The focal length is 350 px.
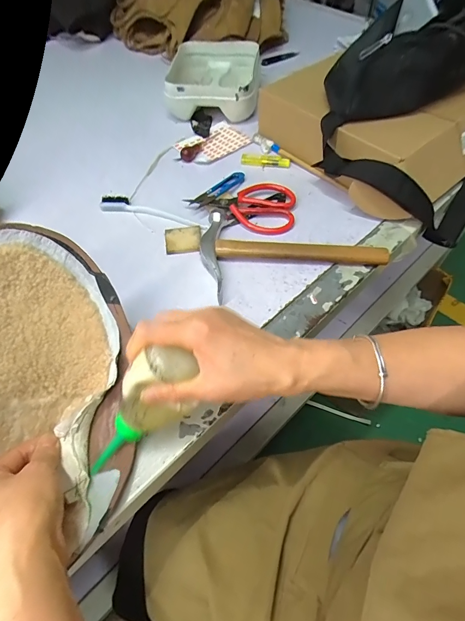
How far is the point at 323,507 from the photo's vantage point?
41.6 cm

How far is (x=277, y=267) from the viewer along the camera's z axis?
457 mm

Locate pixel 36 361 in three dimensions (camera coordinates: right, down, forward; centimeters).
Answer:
(-17.2, 4.5, 31.2)

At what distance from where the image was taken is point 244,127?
63.5 cm

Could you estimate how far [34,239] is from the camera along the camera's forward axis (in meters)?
0.306

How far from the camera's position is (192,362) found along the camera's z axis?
0.272 m

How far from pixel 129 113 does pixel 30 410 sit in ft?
2.134

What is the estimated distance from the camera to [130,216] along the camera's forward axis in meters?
0.514

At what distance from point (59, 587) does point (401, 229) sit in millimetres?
512

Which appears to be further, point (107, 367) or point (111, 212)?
point (111, 212)

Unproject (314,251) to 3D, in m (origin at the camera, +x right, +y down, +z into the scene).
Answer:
(0.105, -0.075, 0.452)

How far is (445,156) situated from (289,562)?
56.3 cm

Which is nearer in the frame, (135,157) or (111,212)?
(111,212)

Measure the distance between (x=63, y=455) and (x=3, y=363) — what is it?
0.305 ft

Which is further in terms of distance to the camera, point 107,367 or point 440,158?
point 440,158

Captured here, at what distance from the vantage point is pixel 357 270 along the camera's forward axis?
0.453 m

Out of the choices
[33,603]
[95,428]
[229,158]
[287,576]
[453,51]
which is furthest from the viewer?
[229,158]

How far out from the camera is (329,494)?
42.3cm

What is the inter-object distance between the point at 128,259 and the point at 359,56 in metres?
0.410

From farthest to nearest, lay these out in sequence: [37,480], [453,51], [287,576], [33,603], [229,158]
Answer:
[229,158]
[453,51]
[287,576]
[37,480]
[33,603]

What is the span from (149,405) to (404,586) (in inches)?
7.71

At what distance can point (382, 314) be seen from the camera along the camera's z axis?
3.110 feet

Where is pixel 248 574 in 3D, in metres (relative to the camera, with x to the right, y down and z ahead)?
(0.018, 0.298, 0.399)
